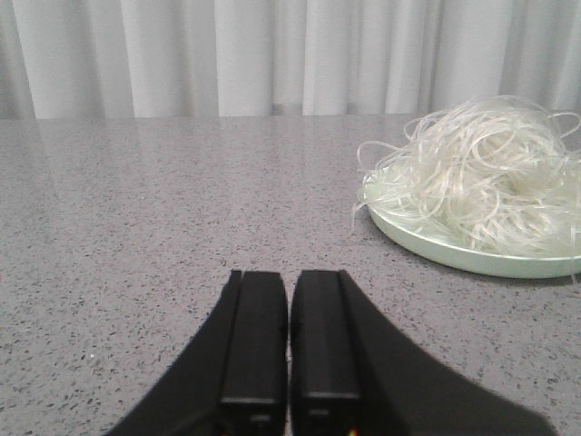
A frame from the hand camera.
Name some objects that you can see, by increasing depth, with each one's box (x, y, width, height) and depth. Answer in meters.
1. light green plate: [368, 207, 213, 72], 0.271 m
2. white noodle pile: [354, 96, 227, 162], 0.289 m
3. white curtain: [0, 0, 581, 118], 0.671 m

